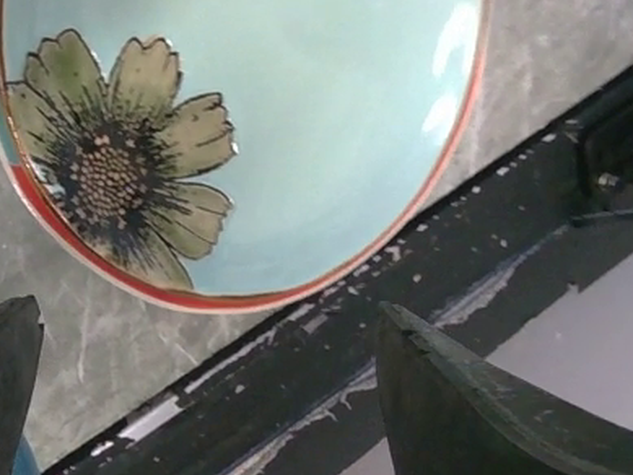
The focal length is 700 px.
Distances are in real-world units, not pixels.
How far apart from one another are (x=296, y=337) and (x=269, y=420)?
4.9cm

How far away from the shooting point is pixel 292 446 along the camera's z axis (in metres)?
0.388

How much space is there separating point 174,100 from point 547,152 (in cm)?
25.9

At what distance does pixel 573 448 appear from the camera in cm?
7.8

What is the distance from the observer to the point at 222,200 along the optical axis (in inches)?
10.67

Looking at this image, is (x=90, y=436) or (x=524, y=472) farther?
(x=90, y=436)

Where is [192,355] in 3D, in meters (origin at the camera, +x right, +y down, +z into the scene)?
(-0.061, 0.057, 0.338)

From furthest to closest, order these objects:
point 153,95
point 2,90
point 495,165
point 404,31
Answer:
point 495,165
point 404,31
point 153,95
point 2,90

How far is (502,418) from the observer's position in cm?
8.8

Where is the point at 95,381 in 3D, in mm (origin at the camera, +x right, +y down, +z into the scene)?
(-102, 66, 313)

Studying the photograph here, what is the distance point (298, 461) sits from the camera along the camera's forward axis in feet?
1.294

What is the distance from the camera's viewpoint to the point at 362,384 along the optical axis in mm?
403

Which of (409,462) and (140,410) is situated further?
(140,410)

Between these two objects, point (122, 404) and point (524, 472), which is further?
point (122, 404)

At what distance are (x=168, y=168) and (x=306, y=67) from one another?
6.9 cm

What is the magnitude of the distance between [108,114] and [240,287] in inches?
3.36

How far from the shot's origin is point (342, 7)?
0.278 meters

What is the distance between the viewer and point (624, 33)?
1.424 ft

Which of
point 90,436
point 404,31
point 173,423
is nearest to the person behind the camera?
point 404,31

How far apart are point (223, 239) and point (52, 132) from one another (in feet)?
0.267

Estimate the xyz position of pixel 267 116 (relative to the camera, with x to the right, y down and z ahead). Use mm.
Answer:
(-20, -47, 274)

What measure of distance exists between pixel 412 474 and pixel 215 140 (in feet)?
0.563

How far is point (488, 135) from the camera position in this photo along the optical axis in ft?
1.312
